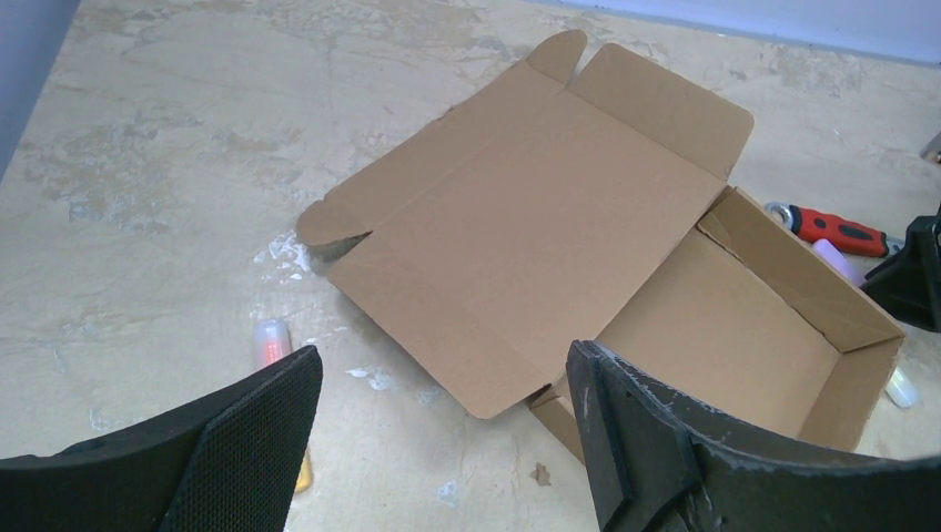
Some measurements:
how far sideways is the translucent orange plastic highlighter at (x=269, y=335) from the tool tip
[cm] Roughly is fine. Should be 14 cm to the left.
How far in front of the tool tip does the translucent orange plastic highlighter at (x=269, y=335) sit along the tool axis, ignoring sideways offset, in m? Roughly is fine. Estimated 0.11 m.
